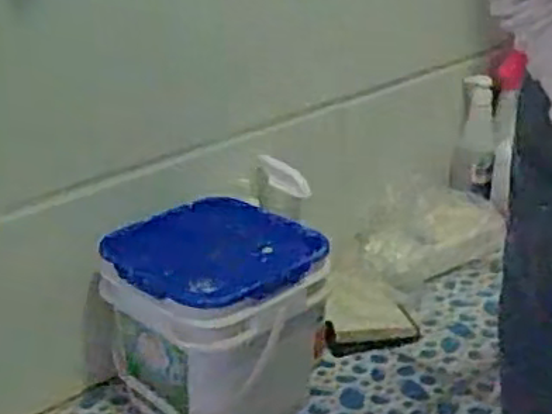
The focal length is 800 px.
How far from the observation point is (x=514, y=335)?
57.6 centimetres

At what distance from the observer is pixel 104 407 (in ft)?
3.13

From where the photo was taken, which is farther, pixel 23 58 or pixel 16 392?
pixel 16 392

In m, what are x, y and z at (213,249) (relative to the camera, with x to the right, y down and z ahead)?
(-0.069, 0.048, 0.886)

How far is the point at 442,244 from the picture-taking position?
4.069 feet

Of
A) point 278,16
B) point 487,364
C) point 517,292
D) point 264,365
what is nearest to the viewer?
point 517,292

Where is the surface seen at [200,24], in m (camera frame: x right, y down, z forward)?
(-0.110, -0.264, 1.174)

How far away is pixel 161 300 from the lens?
2.688 feet

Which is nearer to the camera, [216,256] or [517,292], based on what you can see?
[517,292]

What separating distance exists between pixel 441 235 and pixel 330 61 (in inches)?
12.46

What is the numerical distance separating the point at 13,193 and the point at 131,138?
0.22 meters

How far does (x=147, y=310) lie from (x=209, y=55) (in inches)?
18.64

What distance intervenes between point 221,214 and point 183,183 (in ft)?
0.54

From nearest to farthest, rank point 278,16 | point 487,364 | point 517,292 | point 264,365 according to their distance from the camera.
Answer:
point 517,292, point 264,365, point 487,364, point 278,16

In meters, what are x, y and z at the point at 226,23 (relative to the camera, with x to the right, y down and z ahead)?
(-0.074, -0.268, 1.187)

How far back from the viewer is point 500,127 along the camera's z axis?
141.4cm

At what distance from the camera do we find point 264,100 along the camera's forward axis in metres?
1.20

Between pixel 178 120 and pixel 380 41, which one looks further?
pixel 380 41

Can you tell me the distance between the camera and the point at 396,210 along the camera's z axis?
1231mm

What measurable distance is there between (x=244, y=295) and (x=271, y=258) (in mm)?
78

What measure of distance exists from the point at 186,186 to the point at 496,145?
0.58 meters

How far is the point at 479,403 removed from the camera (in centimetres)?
98.4

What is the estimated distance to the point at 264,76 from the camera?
3.963 ft
